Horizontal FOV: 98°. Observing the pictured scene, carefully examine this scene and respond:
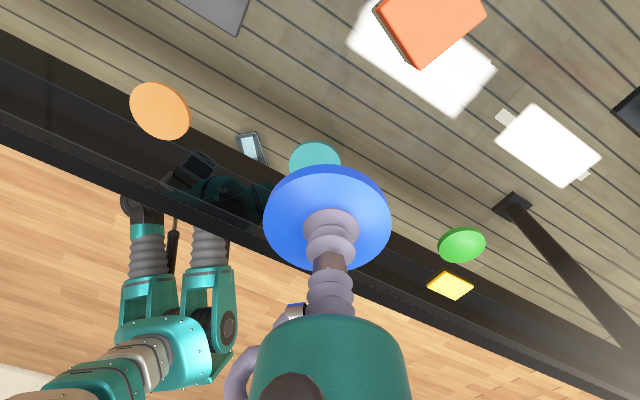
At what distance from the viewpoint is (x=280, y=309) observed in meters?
1.800

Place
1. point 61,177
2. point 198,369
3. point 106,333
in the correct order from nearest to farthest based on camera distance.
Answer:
1. point 198,369
2. point 61,177
3. point 106,333

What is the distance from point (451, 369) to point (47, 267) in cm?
281.7

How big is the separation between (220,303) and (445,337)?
1.788 meters

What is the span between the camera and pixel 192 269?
2.257 ft

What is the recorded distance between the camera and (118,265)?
1.621 m

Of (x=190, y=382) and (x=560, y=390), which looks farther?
(x=560, y=390)

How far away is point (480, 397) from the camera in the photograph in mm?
2393

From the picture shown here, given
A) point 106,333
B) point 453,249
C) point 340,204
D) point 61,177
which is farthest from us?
point 106,333

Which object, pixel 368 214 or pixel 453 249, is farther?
pixel 453 249

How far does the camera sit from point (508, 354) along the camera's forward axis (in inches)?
21.52

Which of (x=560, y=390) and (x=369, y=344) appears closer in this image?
(x=369, y=344)

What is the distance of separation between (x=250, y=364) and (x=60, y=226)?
1932 mm

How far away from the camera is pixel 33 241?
153.7 centimetres

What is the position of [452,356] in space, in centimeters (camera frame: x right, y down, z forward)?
(96.8, 114.3, 204.1)

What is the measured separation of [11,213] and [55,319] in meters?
0.976

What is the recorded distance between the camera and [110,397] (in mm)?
449

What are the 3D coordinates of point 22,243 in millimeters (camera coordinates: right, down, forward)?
(-1649, 241, 1549)

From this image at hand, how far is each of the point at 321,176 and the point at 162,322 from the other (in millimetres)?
682

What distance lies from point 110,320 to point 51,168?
1.213 meters

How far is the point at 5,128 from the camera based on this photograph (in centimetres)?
32.0

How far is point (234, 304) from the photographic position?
2.440ft

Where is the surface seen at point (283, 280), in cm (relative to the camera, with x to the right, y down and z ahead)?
(-21.4, 47.3, 164.1)
